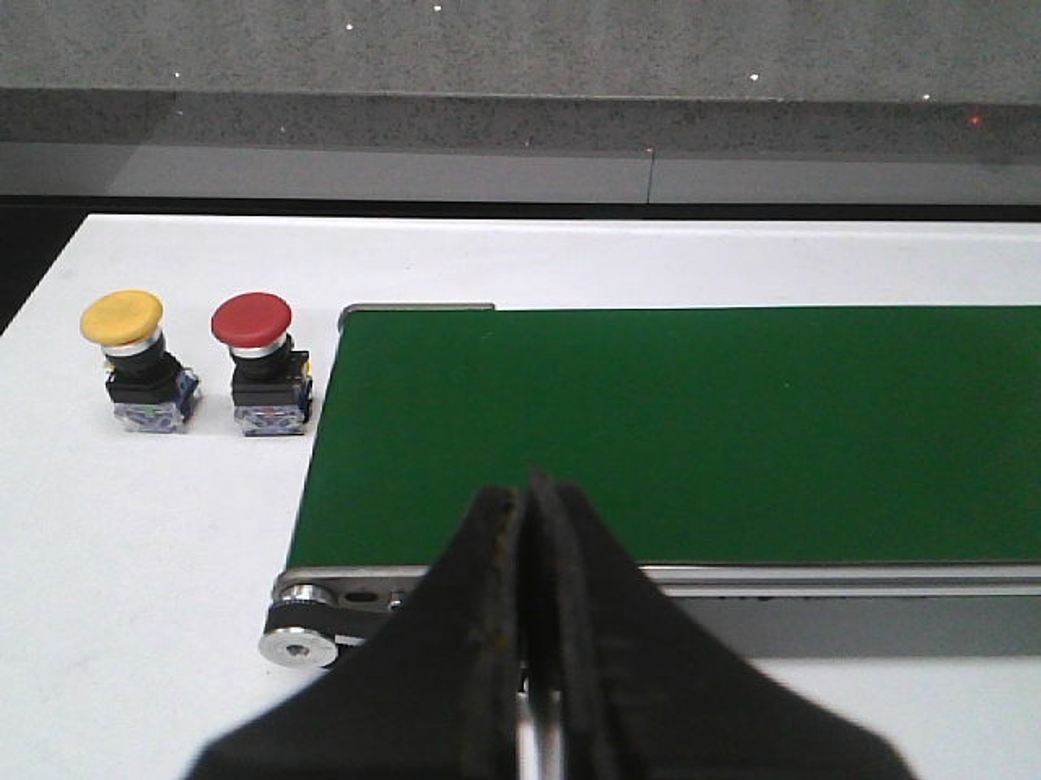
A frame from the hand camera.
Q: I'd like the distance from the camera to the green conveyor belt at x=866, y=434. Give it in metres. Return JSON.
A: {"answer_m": 0.346}
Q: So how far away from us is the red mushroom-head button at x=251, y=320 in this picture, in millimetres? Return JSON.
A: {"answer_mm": 394}
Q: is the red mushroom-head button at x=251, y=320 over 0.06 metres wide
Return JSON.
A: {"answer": false}
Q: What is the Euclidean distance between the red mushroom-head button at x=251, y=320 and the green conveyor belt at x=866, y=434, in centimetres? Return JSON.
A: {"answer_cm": 29.0}
